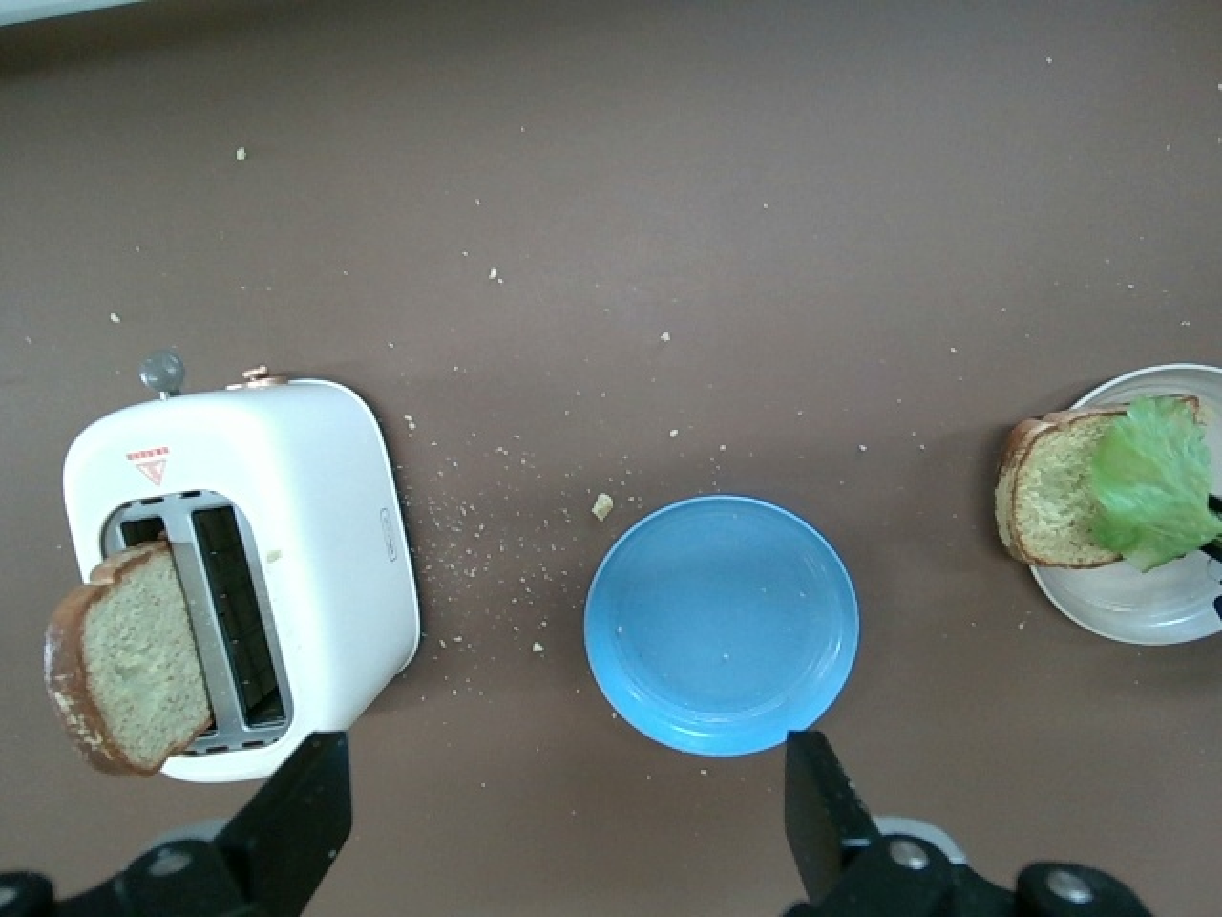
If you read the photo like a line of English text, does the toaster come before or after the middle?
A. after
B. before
B
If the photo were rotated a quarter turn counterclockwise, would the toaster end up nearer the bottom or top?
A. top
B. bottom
B
